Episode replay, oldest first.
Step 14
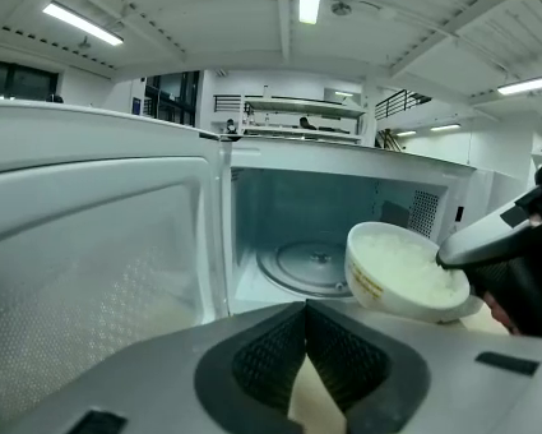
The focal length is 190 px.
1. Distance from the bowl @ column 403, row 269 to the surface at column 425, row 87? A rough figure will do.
About 4.50 m.
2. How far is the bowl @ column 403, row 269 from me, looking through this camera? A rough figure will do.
About 0.13 m.
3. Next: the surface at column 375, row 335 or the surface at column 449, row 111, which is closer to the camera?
The surface at column 375, row 335.
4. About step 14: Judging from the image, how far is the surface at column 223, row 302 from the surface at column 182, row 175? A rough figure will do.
About 0.18 m.
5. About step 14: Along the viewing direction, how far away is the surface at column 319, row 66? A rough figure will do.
About 2.74 m.
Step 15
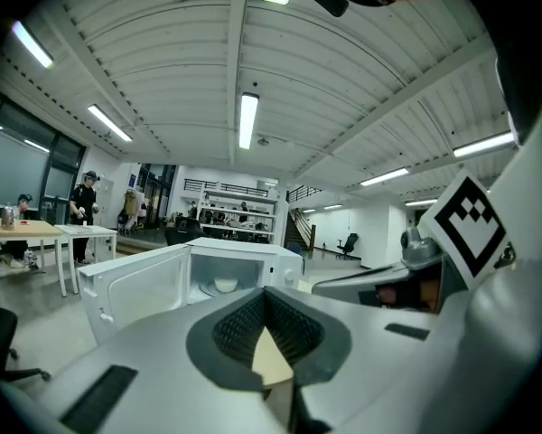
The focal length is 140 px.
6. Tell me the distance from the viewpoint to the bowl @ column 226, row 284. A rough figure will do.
About 0.52 m.
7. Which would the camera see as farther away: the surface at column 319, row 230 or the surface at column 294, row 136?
The surface at column 319, row 230.
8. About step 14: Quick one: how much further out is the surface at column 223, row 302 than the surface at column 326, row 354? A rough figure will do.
About 0.17 m.
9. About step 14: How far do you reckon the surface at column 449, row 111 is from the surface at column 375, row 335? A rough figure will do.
About 6.44 m.
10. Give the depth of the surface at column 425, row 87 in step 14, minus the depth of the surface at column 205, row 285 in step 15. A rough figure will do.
1.99 m.
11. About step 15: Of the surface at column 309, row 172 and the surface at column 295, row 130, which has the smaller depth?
The surface at column 295, row 130.
